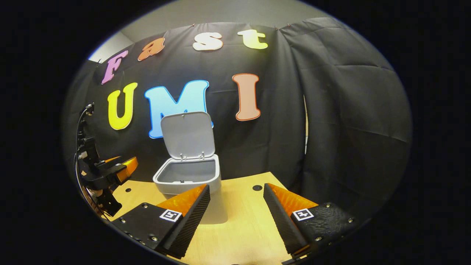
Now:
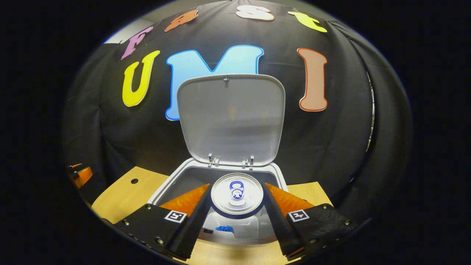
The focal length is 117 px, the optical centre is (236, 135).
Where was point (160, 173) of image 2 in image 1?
[146, 181]
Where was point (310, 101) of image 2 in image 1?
[244, 113]
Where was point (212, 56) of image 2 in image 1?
[175, 90]
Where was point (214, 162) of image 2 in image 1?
[184, 158]
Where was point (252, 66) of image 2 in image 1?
[201, 97]
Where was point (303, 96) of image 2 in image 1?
[238, 111]
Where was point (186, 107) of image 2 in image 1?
[166, 130]
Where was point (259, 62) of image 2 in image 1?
[206, 93]
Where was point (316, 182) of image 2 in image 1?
[269, 172]
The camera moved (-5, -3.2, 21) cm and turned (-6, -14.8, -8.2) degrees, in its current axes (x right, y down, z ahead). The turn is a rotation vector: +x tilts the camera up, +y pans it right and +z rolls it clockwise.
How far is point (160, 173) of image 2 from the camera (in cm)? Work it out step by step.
Match in image 1: (146, 181)
Lens distortion: too large to triangulate
Estimated depth ≈ 52.9 cm
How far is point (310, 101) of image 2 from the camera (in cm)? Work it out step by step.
Match in image 1: (244, 113)
Lens distortion: too large to triangulate
Estimated depth ≈ 34.1 cm
